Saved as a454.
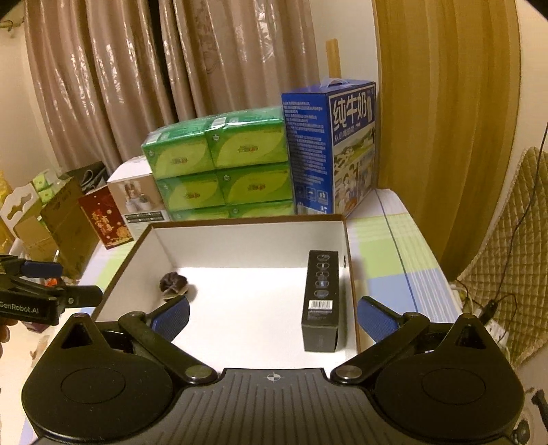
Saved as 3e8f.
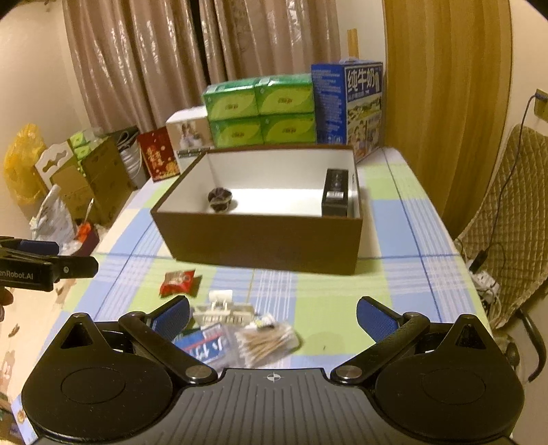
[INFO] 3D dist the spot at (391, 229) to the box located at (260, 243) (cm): 25.9
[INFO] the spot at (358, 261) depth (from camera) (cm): 41.6
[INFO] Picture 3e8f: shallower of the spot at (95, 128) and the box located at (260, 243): box located at (260, 243)
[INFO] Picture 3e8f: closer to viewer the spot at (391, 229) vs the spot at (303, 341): spot at (303, 341)
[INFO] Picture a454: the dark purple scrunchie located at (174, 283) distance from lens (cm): 41.4
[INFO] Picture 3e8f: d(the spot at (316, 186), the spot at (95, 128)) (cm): 142.2
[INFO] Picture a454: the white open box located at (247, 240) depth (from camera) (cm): 42.1
